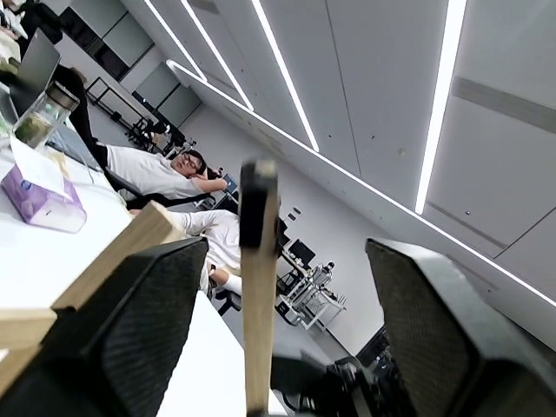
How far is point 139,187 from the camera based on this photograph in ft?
5.062

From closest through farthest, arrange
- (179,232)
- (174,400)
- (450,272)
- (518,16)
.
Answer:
(450,272), (179,232), (174,400), (518,16)

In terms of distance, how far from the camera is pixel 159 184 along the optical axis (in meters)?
1.590

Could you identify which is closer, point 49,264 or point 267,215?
point 267,215

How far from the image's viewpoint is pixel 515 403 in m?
0.044

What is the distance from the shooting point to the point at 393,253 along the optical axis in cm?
7.6

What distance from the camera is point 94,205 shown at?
702 mm

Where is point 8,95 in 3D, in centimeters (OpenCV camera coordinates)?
(-91.3, -43.8, 85.2)

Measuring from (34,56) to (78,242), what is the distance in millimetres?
712

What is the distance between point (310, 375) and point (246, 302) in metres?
0.140

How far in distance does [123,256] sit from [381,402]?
212 millimetres

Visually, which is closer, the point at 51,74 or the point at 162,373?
the point at 162,373

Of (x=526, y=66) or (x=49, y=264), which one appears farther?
(x=526, y=66)

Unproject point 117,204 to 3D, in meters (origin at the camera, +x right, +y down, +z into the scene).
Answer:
(-0.517, -0.073, 0.822)

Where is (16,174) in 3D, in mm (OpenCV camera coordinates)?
(-482, -97, 471)

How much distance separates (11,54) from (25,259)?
1302mm

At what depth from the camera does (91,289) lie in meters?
0.195

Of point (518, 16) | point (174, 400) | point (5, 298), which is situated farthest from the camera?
point (518, 16)

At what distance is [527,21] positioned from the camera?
4.816 feet

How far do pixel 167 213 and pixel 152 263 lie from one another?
176 millimetres

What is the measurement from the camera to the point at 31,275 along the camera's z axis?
0.370 meters

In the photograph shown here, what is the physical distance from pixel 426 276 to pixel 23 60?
1.323 m

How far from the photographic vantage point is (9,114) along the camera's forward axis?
74.9 cm
